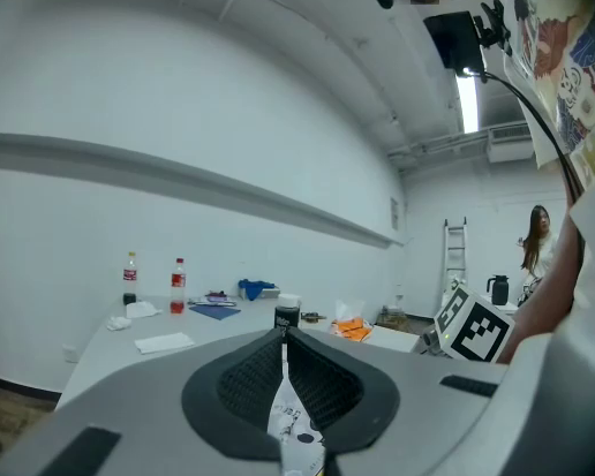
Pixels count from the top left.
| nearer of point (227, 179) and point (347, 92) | Point (227, 179) |
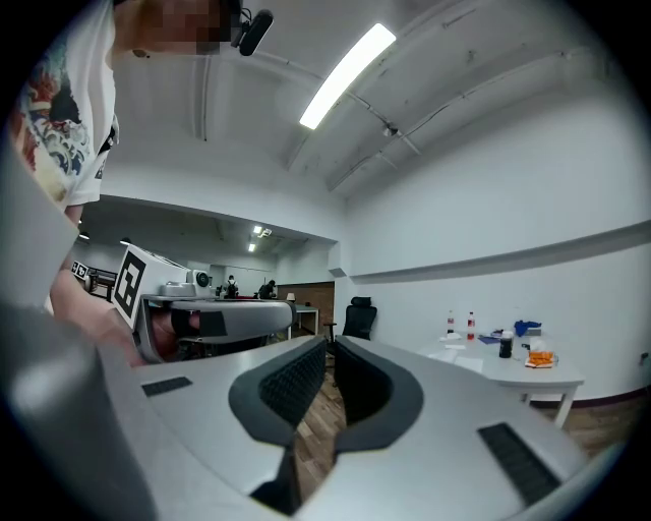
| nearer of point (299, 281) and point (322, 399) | Point (322, 399) |
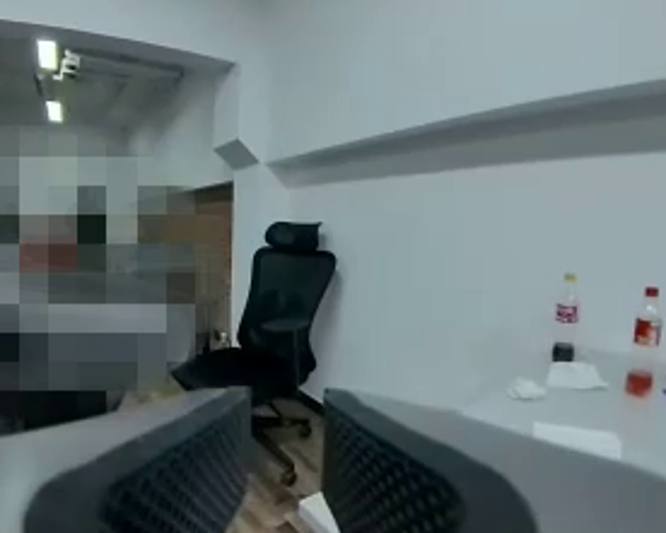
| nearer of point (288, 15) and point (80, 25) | Point (80, 25) |
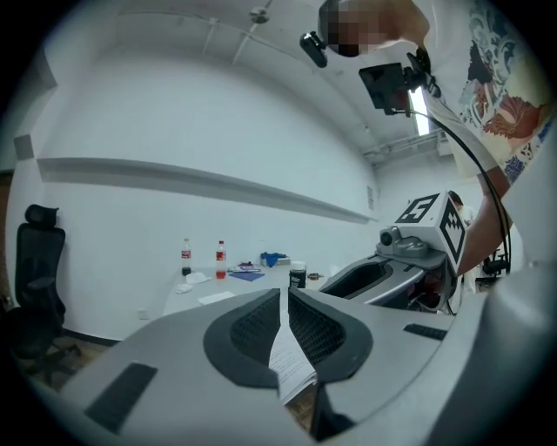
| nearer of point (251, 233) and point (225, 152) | Point (225, 152) |
